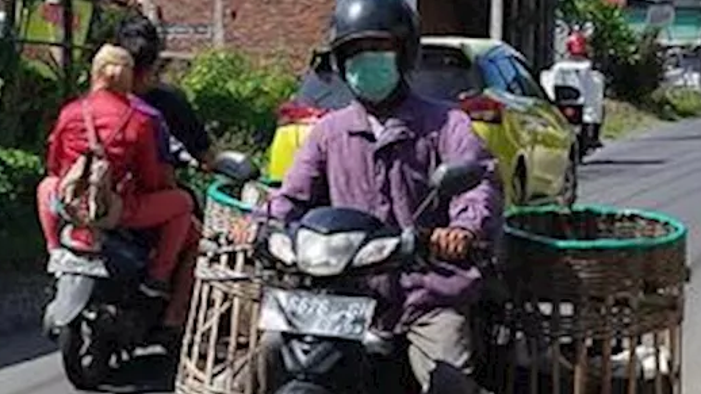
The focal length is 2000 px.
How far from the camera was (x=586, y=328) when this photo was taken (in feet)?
20.2

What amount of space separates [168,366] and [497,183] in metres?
4.74

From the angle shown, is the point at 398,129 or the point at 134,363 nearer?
the point at 398,129

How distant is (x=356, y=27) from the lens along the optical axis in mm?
6140

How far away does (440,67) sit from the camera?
614 inches

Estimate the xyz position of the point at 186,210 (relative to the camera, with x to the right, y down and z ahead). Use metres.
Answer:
(-0.83, 0.07, 10.05)

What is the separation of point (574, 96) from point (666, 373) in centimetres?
1766

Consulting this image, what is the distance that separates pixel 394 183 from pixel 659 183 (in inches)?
744

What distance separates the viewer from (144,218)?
9.87 m

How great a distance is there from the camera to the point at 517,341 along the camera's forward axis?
6.34 meters

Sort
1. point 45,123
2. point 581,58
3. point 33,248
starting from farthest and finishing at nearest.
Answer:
point 581,58 > point 45,123 > point 33,248

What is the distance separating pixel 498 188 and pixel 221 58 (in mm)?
29033

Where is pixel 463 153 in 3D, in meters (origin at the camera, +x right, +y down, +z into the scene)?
(0.35, -0.13, 6.10)

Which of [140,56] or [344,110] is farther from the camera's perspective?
[140,56]

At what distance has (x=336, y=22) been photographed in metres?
6.35

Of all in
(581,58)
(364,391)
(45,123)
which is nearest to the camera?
(364,391)

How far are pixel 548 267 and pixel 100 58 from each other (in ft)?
13.6

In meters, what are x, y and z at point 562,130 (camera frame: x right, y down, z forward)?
(1.78, -0.56, 16.78)

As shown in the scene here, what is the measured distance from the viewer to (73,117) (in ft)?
32.1

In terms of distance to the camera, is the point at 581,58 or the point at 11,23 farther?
the point at 581,58

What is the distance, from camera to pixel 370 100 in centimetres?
624

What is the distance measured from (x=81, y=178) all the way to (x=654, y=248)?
4016 millimetres

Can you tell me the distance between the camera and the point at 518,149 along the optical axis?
15.5 m
